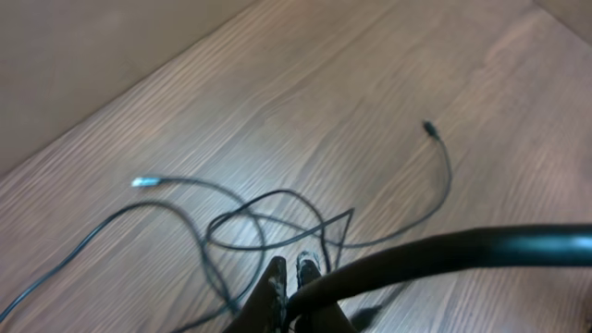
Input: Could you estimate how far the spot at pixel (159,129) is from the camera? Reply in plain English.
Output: That's 43.1 cm.
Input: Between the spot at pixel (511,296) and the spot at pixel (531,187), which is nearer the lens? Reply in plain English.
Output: The spot at pixel (511,296) is nearer the lens.
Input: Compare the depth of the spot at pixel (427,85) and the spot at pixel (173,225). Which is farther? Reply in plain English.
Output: The spot at pixel (427,85) is the more distant one.
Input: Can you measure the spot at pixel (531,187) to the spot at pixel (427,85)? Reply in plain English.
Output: Close to 24.9 cm.
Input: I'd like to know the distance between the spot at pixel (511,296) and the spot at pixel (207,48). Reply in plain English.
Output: Around 60.5 cm, point to point.
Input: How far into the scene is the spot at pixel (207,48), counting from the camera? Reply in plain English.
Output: Looks like 48.7 cm.
